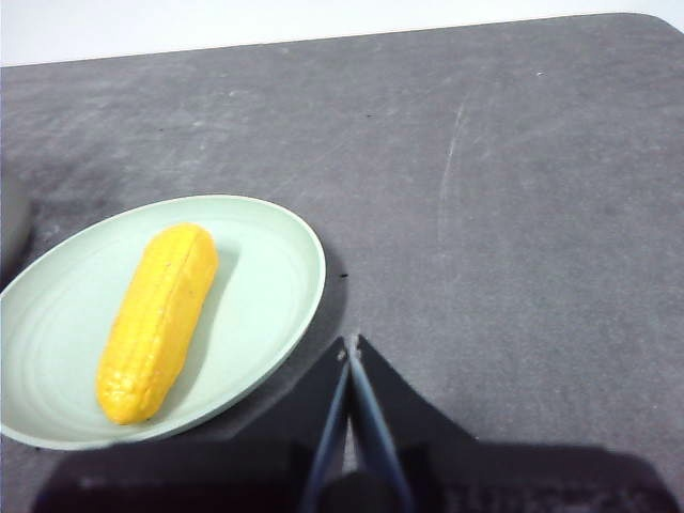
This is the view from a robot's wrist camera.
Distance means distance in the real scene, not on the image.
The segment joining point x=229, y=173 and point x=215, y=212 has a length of 94 millimetres.
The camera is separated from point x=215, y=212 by 356 millimetres.
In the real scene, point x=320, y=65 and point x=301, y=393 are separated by 610 millimetres, point to point.
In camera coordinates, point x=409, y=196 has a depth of 379 millimetres.
